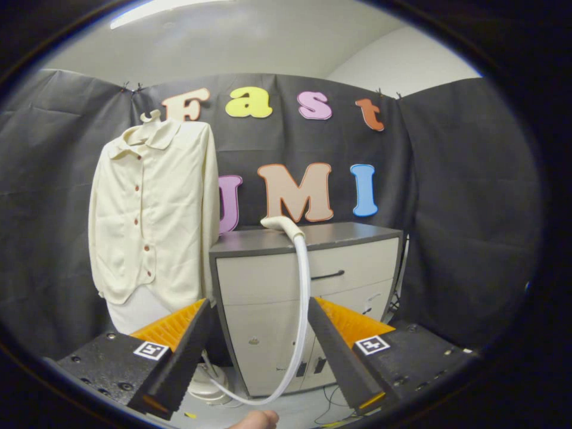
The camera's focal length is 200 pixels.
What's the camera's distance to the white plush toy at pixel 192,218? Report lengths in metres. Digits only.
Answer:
no white plush toy visible
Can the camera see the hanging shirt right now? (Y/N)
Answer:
Y
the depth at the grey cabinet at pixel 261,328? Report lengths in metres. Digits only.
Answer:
0.429
